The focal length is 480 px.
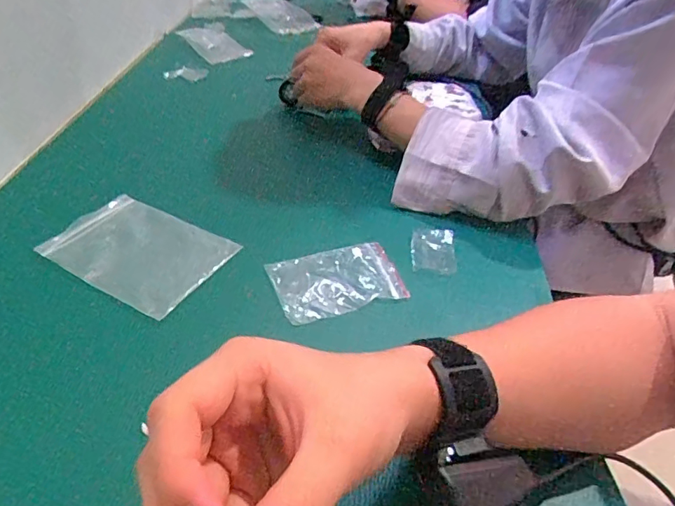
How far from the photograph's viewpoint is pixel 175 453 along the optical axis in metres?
0.157

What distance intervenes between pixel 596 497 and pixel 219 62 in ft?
2.623

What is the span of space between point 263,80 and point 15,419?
2.128ft

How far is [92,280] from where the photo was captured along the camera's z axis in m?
0.425

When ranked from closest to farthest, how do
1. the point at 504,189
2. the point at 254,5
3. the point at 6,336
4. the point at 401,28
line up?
the point at 6,336
the point at 504,189
the point at 401,28
the point at 254,5

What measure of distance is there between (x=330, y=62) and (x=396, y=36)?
0.186 metres

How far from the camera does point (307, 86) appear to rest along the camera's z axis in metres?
0.647

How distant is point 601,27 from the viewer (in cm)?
47.6

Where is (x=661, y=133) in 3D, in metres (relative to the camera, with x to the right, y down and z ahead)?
(0.332, -0.124, 0.531)

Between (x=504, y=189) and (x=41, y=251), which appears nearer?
(x=41, y=251)

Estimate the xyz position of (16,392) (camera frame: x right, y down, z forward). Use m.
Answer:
(-0.241, 0.105, 0.344)

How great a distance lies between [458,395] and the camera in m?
0.261

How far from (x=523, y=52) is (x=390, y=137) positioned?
347 mm

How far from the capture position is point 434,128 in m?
0.529

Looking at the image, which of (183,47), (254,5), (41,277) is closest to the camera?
(41,277)

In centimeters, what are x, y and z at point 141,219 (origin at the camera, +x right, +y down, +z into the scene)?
(-20.8, -3.6, 49.9)

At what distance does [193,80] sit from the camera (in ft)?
2.601

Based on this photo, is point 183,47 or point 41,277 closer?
point 41,277

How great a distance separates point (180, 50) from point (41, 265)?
1.735 feet

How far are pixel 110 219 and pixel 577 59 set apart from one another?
19.46 inches

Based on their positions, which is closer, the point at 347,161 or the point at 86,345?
the point at 86,345

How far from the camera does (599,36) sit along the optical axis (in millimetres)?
475

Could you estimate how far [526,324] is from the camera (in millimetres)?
334
